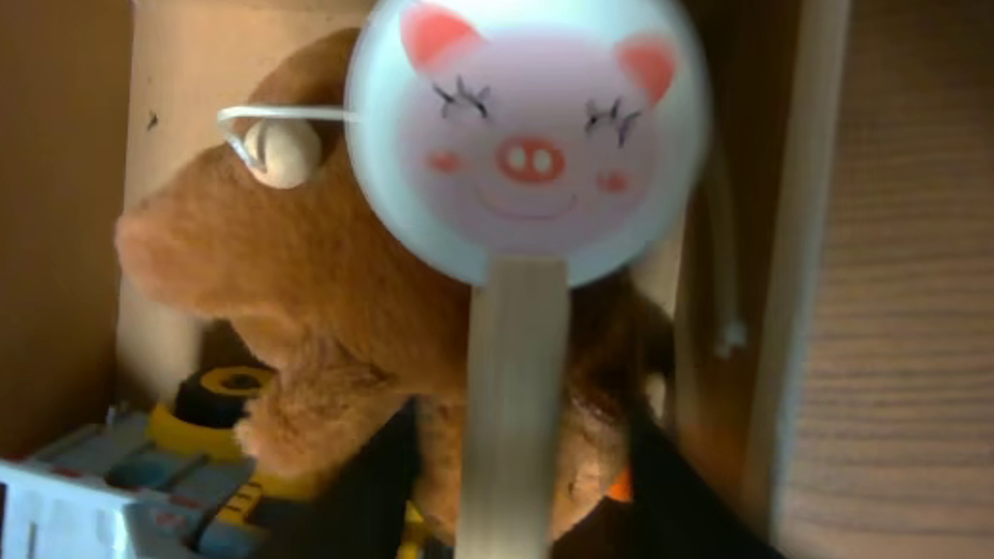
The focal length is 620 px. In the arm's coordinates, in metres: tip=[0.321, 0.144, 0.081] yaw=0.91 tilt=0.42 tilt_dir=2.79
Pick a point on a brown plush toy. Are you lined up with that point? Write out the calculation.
Brown plush toy: at (275, 258)
Going straight down, the gripper lands at: (515, 442)
Offset right in the picture ~ -0.040 m
Offset up in the picture ~ 0.027 m
Picture right, in the arm's axes = (cos(yaw), sin(yaw)) = (cos(0.91), sin(0.91)) = (0.614, 0.790)
Picture up, in the arm's axes = (-sin(yaw), cos(yaw)) = (-0.790, 0.614)
Move = offset right * picture right + offset up * picture up = -0.040 * (0.614, 0.790) + 0.027 * (-0.790, 0.614) = (-0.046, -0.015) m
New position = tip + move = (0.321, 0.144) + (-0.046, -0.015) = (0.275, 0.129) m
Length of the move = sqrt((-0.046)**2 + (-0.015)**2) = 0.048 m
Lined up (within 0.02 m)? 0.048 >= 0.02, so no
